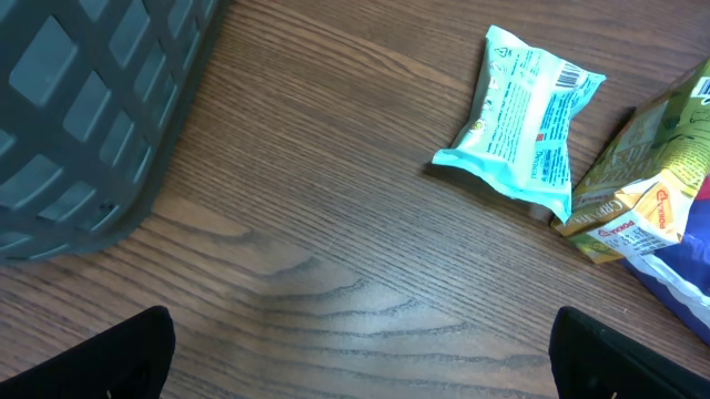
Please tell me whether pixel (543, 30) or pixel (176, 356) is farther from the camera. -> pixel (543, 30)
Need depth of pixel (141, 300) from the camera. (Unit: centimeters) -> 19.1
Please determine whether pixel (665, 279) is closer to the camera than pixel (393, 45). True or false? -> True
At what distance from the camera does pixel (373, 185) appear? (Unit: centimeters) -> 22.7
